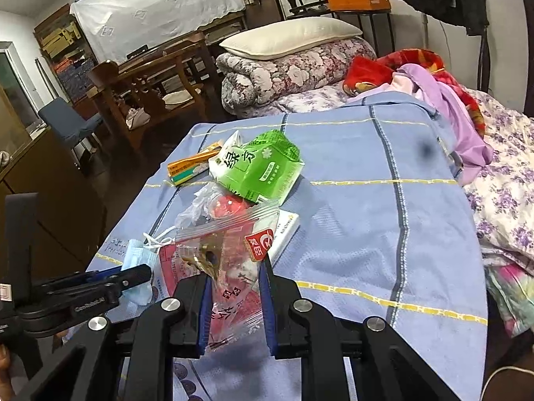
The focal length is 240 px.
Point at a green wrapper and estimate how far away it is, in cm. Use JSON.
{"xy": [261, 169], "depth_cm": 26.0}
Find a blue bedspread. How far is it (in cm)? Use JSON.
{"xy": [385, 242], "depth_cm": 18.4}
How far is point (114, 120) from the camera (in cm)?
153.4
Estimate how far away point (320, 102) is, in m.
0.760
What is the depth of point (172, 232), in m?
0.310
